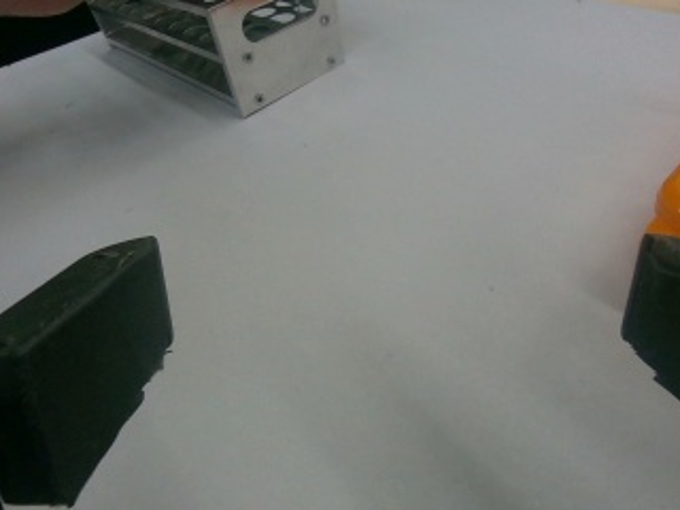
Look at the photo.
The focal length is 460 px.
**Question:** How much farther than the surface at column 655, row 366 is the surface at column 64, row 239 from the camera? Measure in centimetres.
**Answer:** approximately 19.4 cm

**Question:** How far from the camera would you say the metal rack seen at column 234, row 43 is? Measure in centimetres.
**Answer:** approximately 30.3 cm

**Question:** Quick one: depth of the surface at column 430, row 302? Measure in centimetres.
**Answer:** approximately 19.8 cm

